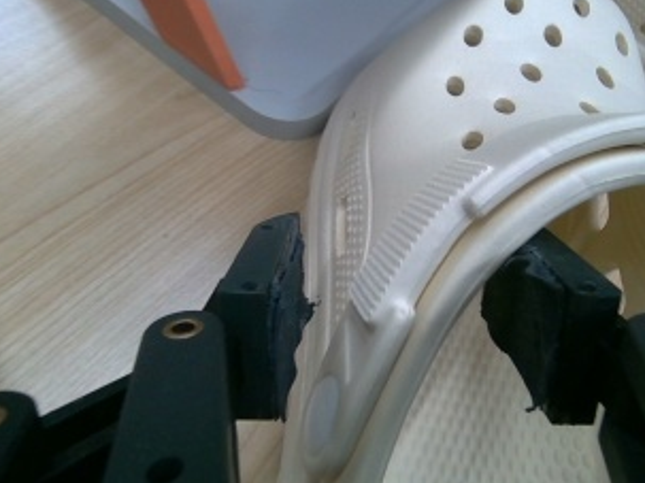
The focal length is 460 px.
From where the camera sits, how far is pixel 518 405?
150 mm

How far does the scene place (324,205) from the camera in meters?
0.134

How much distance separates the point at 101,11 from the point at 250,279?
0.583 ft

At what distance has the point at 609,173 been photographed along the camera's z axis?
0.078 m

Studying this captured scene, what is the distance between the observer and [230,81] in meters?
0.178

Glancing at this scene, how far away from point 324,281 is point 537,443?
0.313 ft

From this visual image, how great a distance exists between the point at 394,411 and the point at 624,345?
3.7cm

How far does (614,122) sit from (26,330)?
0.162 m

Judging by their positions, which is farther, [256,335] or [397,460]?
[397,460]

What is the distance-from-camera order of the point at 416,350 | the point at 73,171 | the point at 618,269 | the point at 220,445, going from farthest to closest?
the point at 73,171 → the point at 618,269 → the point at 416,350 → the point at 220,445

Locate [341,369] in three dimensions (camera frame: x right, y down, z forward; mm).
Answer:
(4, 23, 82)

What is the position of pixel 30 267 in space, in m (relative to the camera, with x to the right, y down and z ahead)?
(-0.092, 0.008, 0.152)

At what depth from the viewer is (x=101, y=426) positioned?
0.223 feet

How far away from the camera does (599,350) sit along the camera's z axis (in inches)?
2.79

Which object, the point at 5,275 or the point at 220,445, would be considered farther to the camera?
the point at 5,275

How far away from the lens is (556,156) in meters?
0.077

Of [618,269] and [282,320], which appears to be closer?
[282,320]

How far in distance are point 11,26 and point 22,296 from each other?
11.6 centimetres

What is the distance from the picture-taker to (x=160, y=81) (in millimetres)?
190

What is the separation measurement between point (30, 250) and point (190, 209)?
0.168ft

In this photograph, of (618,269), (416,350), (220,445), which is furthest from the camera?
(618,269)

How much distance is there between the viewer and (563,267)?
0.253ft

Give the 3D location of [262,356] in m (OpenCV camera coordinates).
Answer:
(-0.010, 0.019, 0.077)
